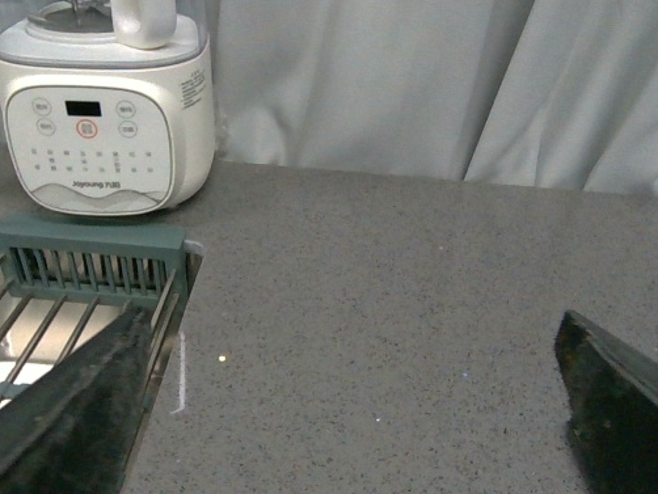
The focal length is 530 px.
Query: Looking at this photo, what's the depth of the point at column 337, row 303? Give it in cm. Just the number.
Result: 47.9
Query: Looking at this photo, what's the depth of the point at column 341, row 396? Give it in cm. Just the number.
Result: 39.6
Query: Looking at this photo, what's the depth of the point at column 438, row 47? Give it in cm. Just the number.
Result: 59.4
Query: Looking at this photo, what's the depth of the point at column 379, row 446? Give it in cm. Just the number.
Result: 36.4
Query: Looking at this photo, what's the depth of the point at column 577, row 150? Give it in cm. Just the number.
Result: 68.5
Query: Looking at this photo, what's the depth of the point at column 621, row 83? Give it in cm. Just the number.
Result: 63.5
